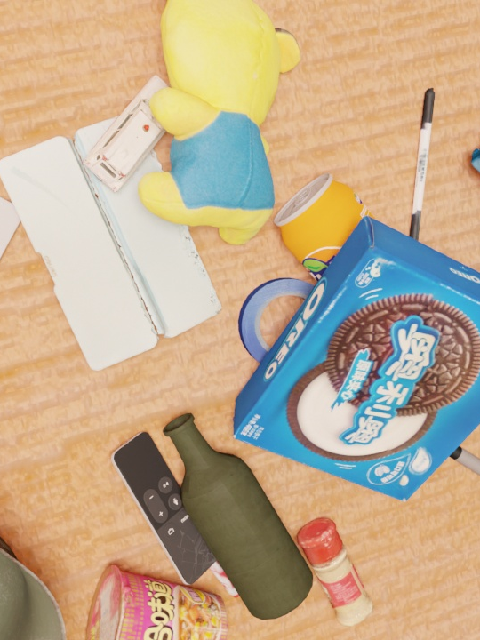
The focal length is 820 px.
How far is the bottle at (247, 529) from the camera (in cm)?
76.2
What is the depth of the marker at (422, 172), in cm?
79.9
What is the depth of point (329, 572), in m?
0.794
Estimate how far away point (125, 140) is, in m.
0.671
